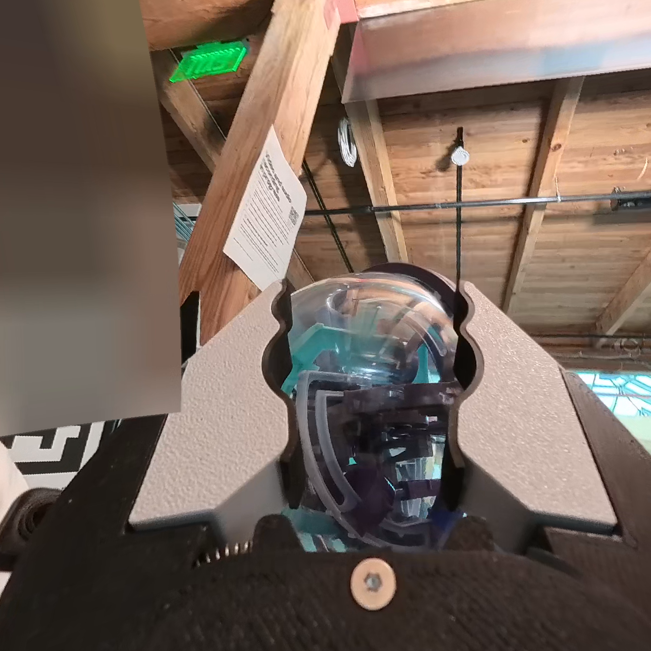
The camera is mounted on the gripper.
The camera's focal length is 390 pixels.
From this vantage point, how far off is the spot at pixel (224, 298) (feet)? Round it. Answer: 3 ft
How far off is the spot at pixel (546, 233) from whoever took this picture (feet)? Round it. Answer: 11 ft
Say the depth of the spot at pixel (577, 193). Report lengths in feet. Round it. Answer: 10 ft
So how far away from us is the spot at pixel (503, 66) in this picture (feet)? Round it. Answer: 4 ft
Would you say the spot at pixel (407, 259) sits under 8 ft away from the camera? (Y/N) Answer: N
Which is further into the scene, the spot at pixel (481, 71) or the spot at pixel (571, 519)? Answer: the spot at pixel (481, 71)
